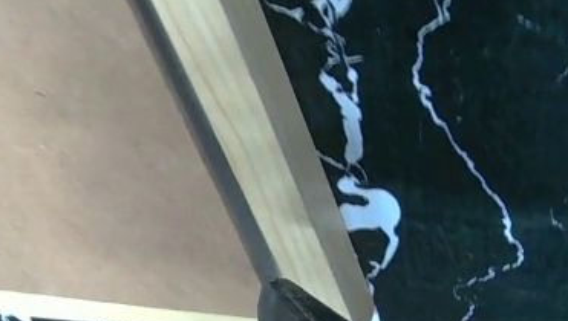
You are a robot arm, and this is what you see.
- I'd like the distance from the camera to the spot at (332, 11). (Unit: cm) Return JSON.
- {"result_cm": 14.7}
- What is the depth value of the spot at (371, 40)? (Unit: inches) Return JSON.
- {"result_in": 5.8}
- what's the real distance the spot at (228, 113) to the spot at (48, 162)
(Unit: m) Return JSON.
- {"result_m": 0.070}
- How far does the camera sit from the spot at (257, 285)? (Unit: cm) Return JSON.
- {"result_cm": 19.5}
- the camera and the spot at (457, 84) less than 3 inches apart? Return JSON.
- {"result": false}
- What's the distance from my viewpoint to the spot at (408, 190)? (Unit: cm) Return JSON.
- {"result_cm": 17.1}
